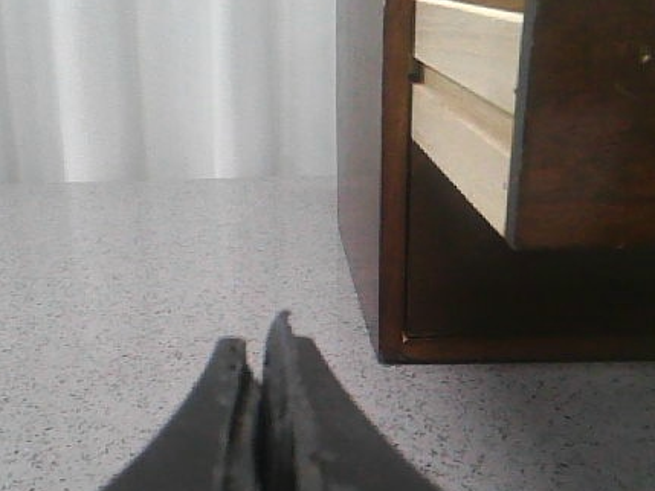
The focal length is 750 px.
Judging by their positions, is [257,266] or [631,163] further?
[257,266]

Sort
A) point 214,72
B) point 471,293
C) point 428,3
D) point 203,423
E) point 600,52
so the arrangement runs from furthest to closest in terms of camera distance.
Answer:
point 214,72
point 471,293
point 428,3
point 600,52
point 203,423

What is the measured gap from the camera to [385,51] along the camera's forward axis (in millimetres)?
336

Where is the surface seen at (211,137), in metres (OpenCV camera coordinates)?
(-0.121, -0.113, 0.772)

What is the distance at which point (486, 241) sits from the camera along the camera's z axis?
0.361m

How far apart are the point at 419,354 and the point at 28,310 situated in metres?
0.239

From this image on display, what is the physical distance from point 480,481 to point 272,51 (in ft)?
1.802

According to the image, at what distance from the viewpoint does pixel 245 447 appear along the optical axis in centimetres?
8.9

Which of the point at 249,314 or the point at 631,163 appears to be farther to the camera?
the point at 249,314

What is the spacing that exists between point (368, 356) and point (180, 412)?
0.302 metres

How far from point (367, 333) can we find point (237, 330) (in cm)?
7.2

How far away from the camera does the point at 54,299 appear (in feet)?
1.522

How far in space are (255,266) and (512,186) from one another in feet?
1.090

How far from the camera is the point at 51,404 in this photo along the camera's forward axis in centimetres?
34.1

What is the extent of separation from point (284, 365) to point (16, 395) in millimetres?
288

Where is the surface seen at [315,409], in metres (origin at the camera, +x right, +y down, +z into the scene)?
(-0.002, 0.019, 0.089)

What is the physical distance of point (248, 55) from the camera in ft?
2.446

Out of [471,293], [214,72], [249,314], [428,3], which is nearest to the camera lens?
[428,3]

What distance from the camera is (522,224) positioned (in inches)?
8.08

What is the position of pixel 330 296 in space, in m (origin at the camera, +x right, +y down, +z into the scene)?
(0.002, 0.032, 0.467)

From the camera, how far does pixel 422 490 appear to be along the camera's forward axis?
0.072 meters

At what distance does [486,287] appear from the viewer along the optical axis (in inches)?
14.50
